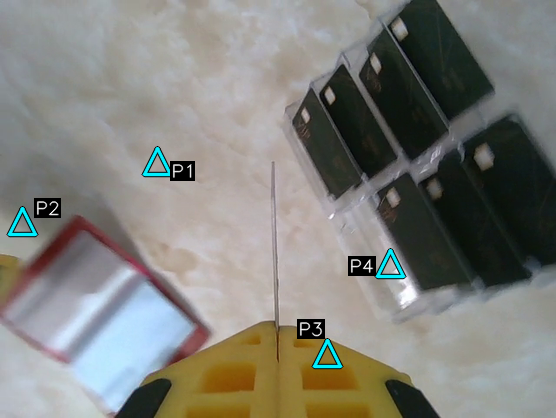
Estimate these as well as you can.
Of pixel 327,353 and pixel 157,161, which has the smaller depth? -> The nearer one is pixel 327,353.
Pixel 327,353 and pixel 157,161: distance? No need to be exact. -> About 29 cm.
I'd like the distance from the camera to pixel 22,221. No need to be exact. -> Pixel 22,221 sits about 32 cm away.
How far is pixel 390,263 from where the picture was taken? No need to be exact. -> Maybe 29 cm.
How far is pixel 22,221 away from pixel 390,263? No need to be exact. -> 34 cm
